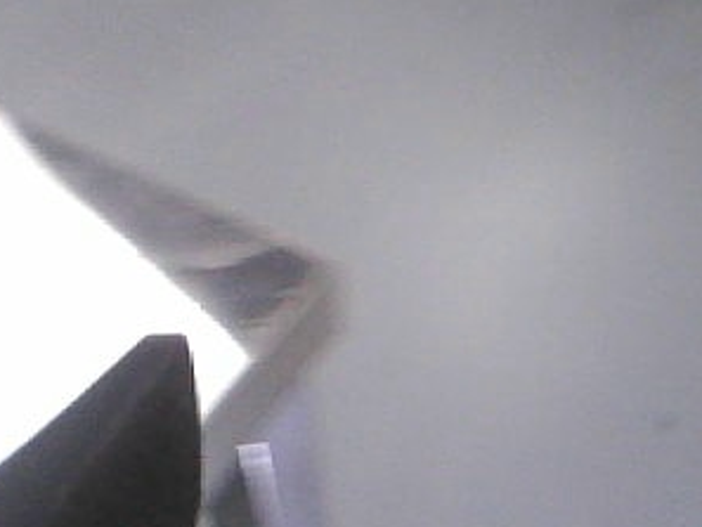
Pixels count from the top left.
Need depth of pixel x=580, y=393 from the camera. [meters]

Roughly 1.284 meters from the viewpoint.

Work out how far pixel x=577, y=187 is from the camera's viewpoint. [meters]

It's roughly 1.498 meters from the lens.

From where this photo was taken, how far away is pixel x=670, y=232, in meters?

About 1.439 meters from the camera.

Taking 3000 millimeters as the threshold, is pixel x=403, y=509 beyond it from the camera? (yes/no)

No

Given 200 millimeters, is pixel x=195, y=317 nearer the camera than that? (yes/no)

No

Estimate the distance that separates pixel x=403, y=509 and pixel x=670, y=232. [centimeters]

The distance is about 50.0 centimeters.

